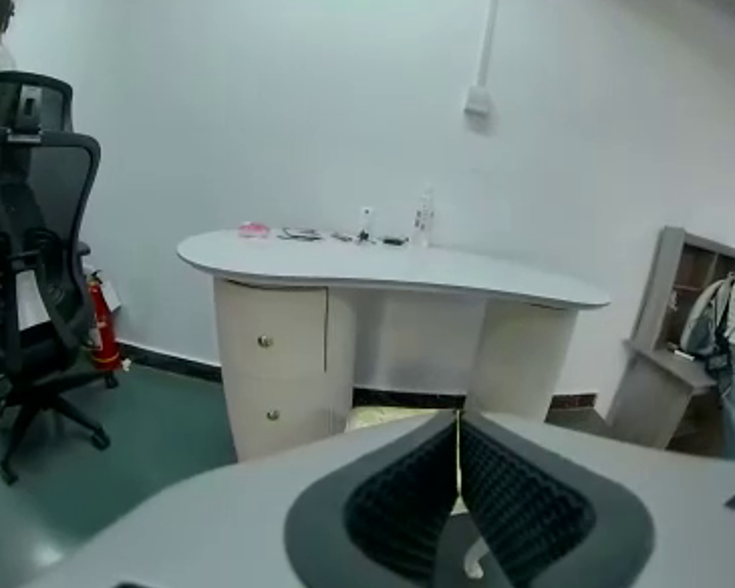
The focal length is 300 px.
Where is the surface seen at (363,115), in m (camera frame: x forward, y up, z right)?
(0.991, 0.628, -0.039)

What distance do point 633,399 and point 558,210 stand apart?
1.036 m

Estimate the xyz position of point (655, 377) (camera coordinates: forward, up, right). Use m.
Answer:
(0.955, -0.422, 1.251)

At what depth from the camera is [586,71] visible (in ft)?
2.691

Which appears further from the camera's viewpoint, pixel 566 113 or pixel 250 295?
pixel 566 113

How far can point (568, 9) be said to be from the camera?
749mm

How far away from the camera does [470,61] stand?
0.888m

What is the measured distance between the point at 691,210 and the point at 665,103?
55.6 centimetres

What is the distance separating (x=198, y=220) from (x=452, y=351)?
1135 mm

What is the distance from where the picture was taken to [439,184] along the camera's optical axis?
103.2 cm

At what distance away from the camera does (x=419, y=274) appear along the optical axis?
27.86 inches

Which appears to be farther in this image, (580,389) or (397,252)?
(580,389)

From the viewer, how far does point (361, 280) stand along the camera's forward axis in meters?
0.645

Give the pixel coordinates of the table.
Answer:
(391, 268)

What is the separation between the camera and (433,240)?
1093mm

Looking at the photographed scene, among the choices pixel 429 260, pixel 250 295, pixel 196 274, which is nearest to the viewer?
pixel 250 295

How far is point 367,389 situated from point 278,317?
2.516ft

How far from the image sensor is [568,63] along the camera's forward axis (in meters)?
0.825
